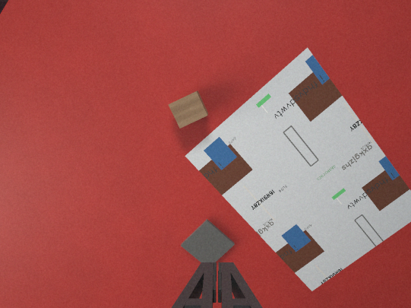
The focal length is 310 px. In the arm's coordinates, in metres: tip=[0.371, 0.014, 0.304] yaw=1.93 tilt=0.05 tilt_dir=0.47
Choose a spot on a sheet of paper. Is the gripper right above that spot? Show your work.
Sheet of paper: at (306, 173)
Where the gripper would land: (217, 134)
Gap right in the image ~ 0.127 m
Gap up in the image ~ -0.055 m
Image right, in the arm's axes = (cos(yaw), sin(yaw)) = (cos(1.93), sin(1.93)) = (-0.352, 0.936)
Image up, in the arm's axes = (-sin(yaw), cos(yaw)) = (-0.936, -0.352)
Move = gap right * image right + gap up * image up = 0.127 * (-0.352, 0.936) + (-0.055) * (-0.936, -0.352) = (0.007, 0.138) m
Target = tip + move = (0.371, 0.014) + (0.007, 0.138) = (0.378, 0.152) m
Length of the move = sqrt(0.007**2 + 0.138**2) = 0.138 m
Lined up (within 0.02 m)? 0.138 >= 0.02, so no
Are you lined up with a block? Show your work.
Block: at (188, 109)
Where the gripper would land: (217, 134)
Gap right in the image ~ -0.035 m
Gap up in the image ~ 0.035 m
Image right, in the arm's axes = (cos(yaw), sin(yaw)) = (cos(1.93), sin(1.93)) = (-0.352, 0.936)
Image up, in the arm's axes = (-sin(yaw), cos(yaw)) = (-0.936, -0.352)
Move = gap right * image right + gap up * image up = -0.035 * (-0.352, 0.936) + 0.035 * (-0.936, -0.352) = (-0.020, -0.045) m
Target = tip + move = (0.371, 0.014) + (-0.020, -0.045) = (0.351, -0.031) m
Length of the move = sqrt((-0.020)**2 + (-0.045)**2) = 0.049 m
Lined up (within 0.02 m)? 0.049 >= 0.02, so no
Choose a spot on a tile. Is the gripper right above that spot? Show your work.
Tile: at (207, 242)
Where the gripper would land: (217, 134)
Gap right in the image ~ -0.014 m
Gap up in the image ~ -0.160 m
Image right, in the arm's axes = (cos(yaw), sin(yaw)) = (cos(1.93), sin(1.93)) = (-0.352, 0.936)
Image up, in the arm's axes = (-sin(yaw), cos(yaw)) = (-0.936, -0.352)
Move = gap right * image right + gap up * image up = -0.014 * (-0.352, 0.936) + (-0.160) * (-0.936, -0.352) = (0.155, 0.043) m
Target = tip + move = (0.371, 0.014) + (0.155, 0.043) = (0.526, 0.057) m
Length of the move = sqrt(0.155**2 + 0.043**2) = 0.161 m
Lined up (within 0.02 m)? 0.161 >= 0.02, so no
